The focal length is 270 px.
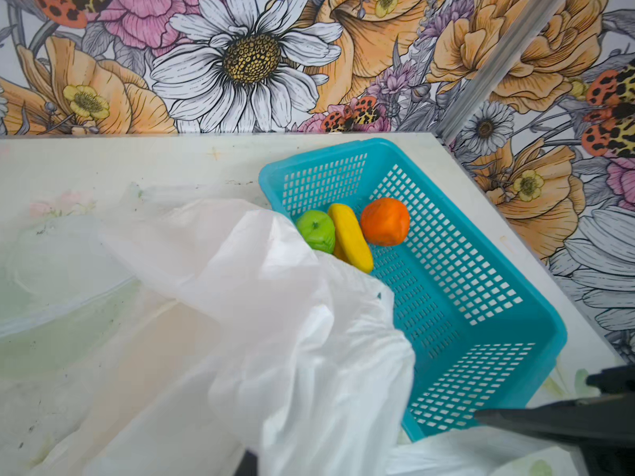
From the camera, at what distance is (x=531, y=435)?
0.153m

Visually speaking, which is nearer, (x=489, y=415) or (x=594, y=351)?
(x=489, y=415)

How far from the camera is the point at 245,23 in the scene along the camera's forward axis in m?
0.410

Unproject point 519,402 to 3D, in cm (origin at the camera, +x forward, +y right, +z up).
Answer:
(28.9, 19.2, -14.8)

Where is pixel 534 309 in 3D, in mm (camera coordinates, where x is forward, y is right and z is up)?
(381, 274, -84)

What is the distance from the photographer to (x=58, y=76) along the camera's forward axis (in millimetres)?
363

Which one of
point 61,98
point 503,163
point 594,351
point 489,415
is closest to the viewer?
point 489,415

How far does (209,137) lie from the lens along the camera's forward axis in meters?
0.505

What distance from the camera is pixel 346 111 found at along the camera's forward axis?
63.1cm

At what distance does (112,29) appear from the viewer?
0.348 m

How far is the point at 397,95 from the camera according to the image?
64.8 cm

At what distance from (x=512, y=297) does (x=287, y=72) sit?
50.0cm

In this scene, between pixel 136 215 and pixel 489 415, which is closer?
pixel 489 415

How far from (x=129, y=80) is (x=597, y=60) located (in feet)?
2.722

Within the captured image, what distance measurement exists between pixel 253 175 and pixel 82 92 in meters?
0.304

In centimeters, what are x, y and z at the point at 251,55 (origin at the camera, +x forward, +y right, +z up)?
(45.1, -11.7, 30.1)

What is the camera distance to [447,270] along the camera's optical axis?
1.477 ft

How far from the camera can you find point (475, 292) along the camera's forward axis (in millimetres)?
426

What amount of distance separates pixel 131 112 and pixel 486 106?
0.808 m

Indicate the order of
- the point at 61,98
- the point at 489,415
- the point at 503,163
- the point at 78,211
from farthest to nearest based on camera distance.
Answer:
the point at 503,163 > the point at 61,98 > the point at 78,211 > the point at 489,415

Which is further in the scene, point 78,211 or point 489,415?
point 78,211

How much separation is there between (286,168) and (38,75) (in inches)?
15.91

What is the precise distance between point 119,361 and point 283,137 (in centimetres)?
46.7
